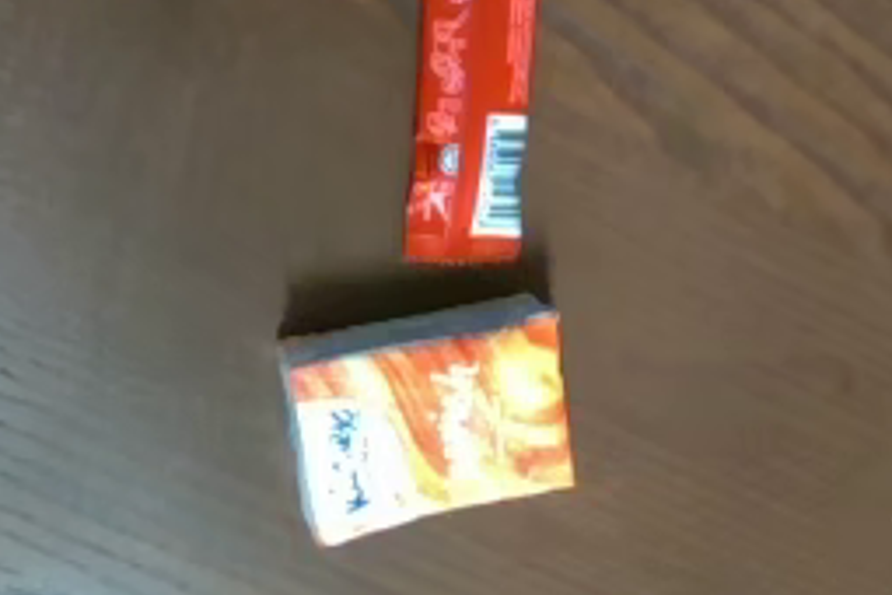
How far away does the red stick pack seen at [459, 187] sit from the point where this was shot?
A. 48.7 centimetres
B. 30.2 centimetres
B.

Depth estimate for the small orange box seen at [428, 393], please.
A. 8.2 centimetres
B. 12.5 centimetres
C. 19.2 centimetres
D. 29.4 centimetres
D.

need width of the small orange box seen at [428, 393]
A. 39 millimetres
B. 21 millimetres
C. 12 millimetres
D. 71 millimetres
D.

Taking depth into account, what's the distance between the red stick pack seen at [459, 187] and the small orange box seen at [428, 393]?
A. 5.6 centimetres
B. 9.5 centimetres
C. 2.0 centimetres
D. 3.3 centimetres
A.

